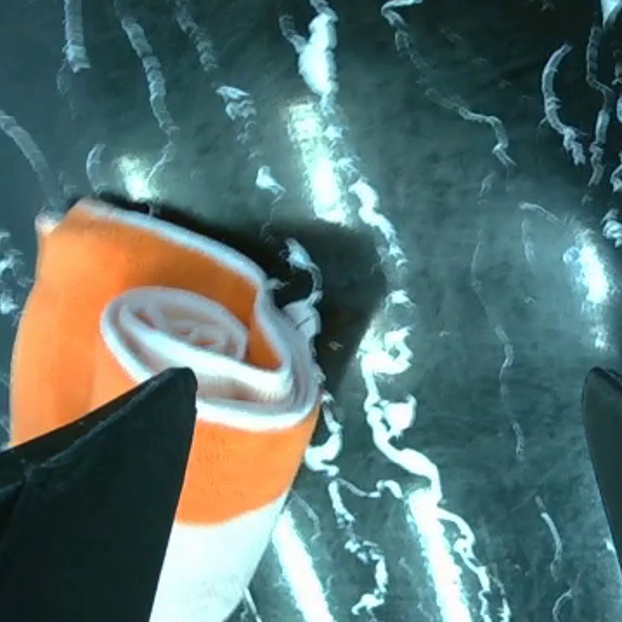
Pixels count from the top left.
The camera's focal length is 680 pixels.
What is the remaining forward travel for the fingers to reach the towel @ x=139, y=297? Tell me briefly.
The approach depth from the fingertips to the towel @ x=139, y=297 is about 0.085 m.
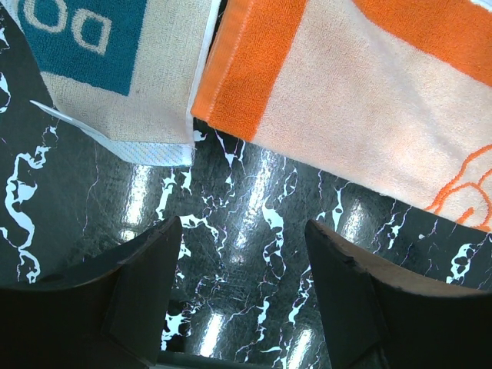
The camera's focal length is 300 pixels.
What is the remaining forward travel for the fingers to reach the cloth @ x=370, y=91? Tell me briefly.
The approach depth from the fingertips to the cloth @ x=370, y=91 is about 0.134 m.
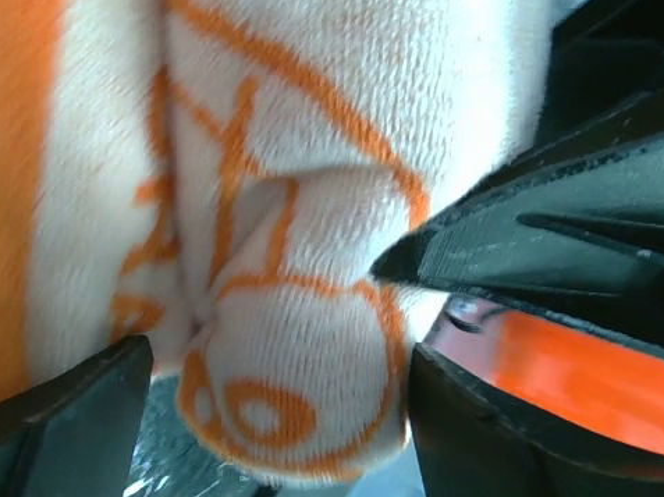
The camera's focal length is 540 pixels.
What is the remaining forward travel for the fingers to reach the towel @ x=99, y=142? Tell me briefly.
The approach depth from the fingertips to the towel @ x=99, y=142 is about 0.019 m.
